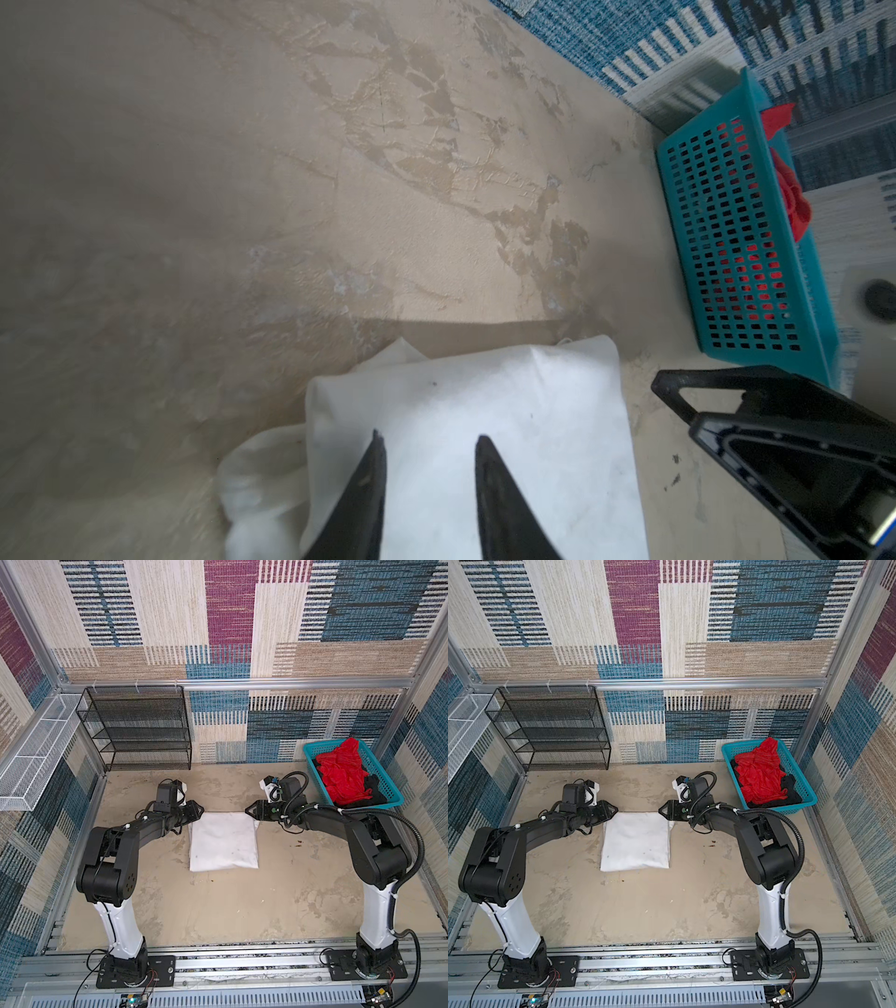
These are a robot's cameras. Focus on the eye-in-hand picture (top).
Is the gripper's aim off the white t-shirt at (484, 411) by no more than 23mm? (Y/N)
N.

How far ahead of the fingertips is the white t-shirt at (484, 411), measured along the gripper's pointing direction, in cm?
4.8

